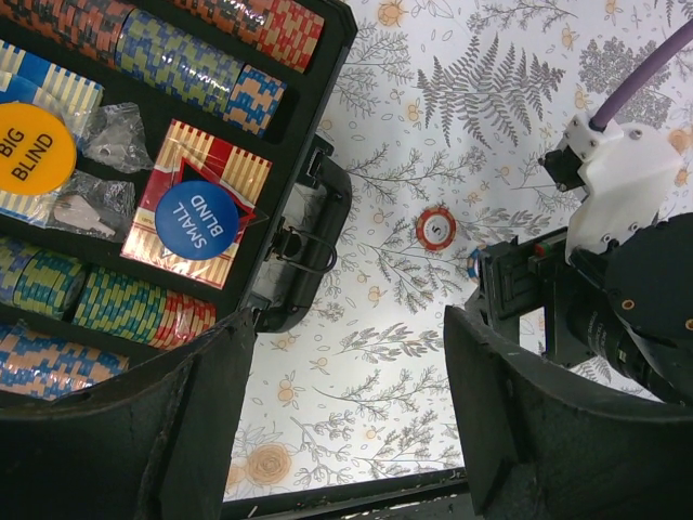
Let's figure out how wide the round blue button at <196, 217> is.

1.9 inches

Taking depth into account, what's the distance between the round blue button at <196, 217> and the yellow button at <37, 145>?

3.5 inches

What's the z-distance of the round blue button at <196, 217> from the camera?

10.1 inches

